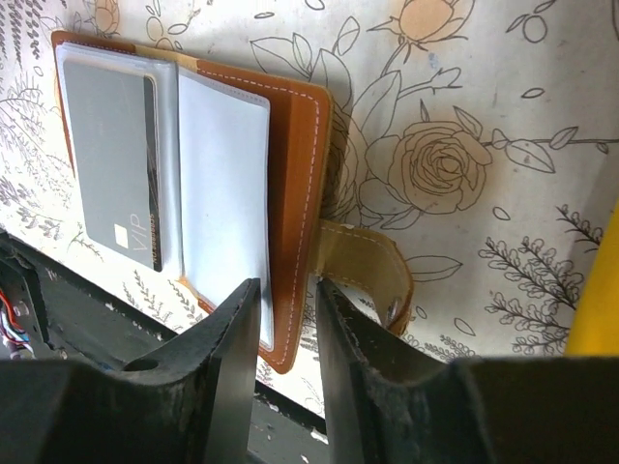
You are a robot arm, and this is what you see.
What depth does the camera see the grey credit card seen at (113, 155) at in metres?
0.178 metres

Quick one: the point at (454, 46) or the point at (205, 89), which is farther out from the camera?
the point at (205, 89)

Tell me if the point at (598, 349) is beyond 0.2 metres from the camera.
no

